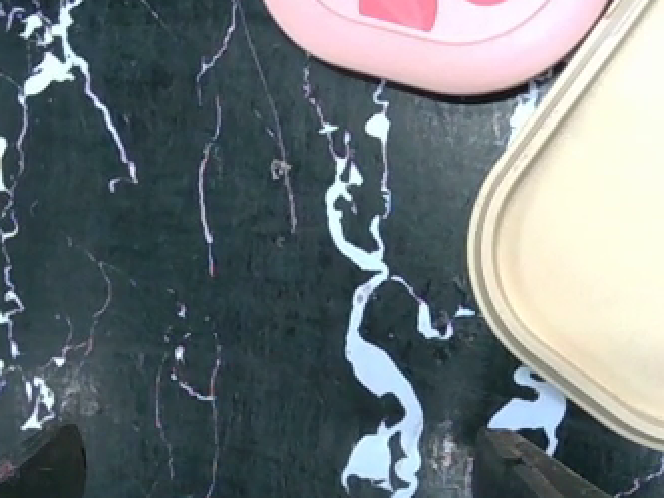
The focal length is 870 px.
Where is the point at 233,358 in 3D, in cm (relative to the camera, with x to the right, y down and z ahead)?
(-3.1, 3.4, 26.8)

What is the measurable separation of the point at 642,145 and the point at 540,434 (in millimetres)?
82

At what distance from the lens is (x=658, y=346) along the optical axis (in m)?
0.227

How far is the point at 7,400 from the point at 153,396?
57 mm

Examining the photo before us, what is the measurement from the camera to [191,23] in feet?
0.896

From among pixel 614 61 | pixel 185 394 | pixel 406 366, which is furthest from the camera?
pixel 185 394

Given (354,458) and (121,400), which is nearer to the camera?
(354,458)

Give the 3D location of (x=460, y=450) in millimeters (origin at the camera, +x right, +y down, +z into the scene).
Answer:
(37, 58, 247)

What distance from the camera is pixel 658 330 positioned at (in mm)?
227

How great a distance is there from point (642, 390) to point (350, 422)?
0.273 feet

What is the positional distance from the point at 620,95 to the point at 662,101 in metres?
0.010

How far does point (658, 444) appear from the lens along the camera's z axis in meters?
0.225

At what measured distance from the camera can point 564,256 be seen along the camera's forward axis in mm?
234

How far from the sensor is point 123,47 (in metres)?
0.280

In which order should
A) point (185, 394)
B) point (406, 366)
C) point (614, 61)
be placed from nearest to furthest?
point (614, 61) < point (406, 366) < point (185, 394)

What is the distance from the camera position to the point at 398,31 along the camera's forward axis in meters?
0.244

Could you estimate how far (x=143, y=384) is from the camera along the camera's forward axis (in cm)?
27.7

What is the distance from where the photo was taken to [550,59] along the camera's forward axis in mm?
233

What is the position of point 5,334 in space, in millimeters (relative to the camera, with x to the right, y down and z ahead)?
(-112, 29, 293)

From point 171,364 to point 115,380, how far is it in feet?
0.070

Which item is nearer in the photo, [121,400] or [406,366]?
[406,366]

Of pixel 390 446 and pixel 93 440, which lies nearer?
pixel 390 446

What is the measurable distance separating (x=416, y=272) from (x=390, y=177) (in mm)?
28
